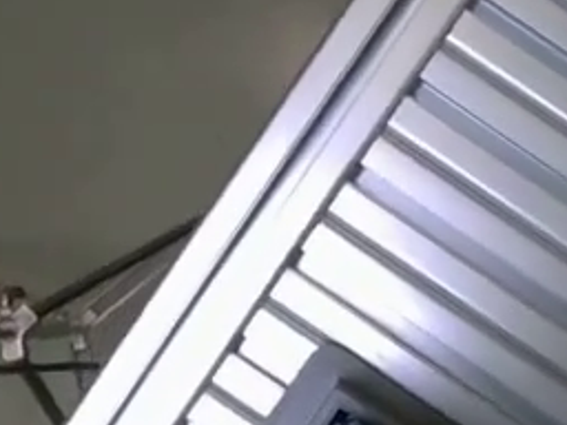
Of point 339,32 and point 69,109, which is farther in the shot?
point 69,109

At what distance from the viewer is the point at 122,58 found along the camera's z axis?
3.897ft

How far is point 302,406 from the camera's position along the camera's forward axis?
0.322 metres

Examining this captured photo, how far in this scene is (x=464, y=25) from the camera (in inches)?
13.93

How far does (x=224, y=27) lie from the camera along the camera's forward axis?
1.181m

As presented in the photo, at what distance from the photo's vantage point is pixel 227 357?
0.340 m

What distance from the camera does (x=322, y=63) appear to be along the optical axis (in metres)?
0.355

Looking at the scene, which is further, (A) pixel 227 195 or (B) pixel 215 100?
(B) pixel 215 100

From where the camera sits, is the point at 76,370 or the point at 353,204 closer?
the point at 353,204

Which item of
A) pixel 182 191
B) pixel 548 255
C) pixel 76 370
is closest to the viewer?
pixel 548 255

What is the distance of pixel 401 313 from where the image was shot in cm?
33.7

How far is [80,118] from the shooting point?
1181 millimetres

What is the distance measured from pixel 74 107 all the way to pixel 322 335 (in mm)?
909

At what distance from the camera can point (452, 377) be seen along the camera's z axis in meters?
0.330

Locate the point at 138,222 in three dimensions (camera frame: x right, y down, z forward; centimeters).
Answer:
(-18.3, 1.5, 115.1)

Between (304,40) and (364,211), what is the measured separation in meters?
0.852

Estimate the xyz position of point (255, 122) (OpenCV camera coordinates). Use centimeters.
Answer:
(-3.3, -11.1, 115.6)

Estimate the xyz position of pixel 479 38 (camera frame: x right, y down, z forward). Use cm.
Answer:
(7.7, -6.7, 35.2)

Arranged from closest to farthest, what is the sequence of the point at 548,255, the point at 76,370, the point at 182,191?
the point at 548,255, the point at 76,370, the point at 182,191

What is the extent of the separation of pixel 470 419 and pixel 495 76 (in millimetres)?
134

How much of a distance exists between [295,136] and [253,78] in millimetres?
828

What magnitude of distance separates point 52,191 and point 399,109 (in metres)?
0.887

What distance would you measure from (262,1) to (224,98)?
0.441ft
